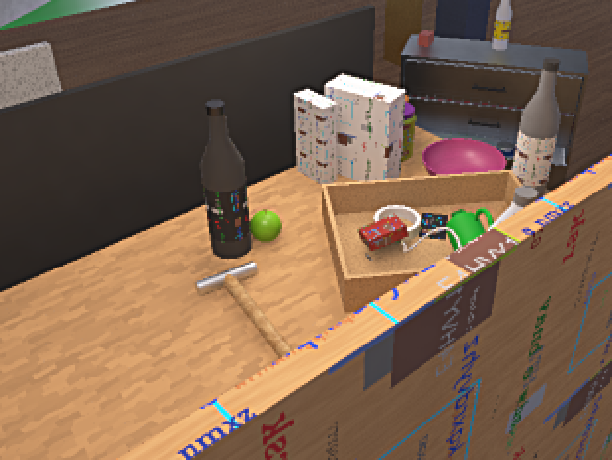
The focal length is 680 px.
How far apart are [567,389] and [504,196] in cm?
86.7

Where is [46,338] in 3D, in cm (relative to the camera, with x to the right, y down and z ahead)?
(-41.9, 17.6, 114.3)

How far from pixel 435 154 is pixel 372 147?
18.3 centimetres

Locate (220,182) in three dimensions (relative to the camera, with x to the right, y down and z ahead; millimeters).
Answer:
(-146, -83, 1199)

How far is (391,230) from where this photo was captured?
1.26 meters

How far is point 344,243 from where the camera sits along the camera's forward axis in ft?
4.33

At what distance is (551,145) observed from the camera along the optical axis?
1353 millimetres

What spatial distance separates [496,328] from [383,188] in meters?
0.95

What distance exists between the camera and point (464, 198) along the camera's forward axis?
55.62 inches

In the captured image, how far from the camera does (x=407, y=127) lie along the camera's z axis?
1520 mm

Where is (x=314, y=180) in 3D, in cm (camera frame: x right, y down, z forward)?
(2.3, -11.1, 151.5)

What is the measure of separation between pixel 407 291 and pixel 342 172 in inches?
46.16

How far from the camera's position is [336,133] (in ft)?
4.75

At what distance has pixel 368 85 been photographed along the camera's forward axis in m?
1.42

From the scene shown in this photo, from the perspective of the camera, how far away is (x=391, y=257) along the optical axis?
1.28m

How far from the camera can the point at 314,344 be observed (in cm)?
33.6
